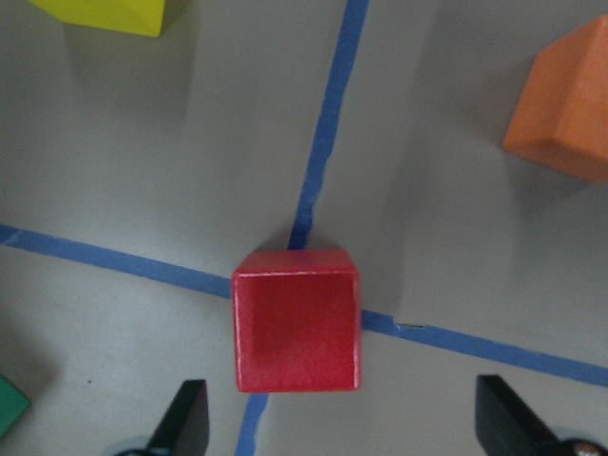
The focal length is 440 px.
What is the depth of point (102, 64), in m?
0.21
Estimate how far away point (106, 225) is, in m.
0.22
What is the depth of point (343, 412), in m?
0.23
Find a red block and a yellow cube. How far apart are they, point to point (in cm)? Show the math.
Red block: at (296, 303), depth ≈ 17.0 cm
Yellow cube: at (131, 16), depth ≈ 18.3 cm
Gap in the image plane ≈ 13.6 cm
Depth gap = 18.3 − 17.0 = 1.3 cm
Straight-line distance = √(gap in the image plane² + depth gap²) = √(13.6² + 1.3²) = 13.7 cm
